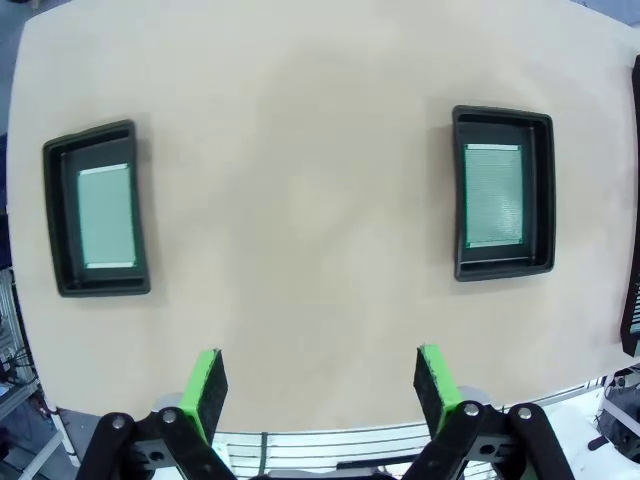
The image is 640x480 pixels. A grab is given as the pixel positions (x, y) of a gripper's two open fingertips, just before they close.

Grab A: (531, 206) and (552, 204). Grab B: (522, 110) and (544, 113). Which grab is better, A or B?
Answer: A

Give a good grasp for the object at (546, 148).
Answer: [[441, 192], [469, 192]]

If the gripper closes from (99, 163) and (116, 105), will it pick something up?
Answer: Yes

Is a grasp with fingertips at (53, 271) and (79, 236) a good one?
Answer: Yes

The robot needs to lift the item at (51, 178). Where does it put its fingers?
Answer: [[104, 269], [110, 302]]

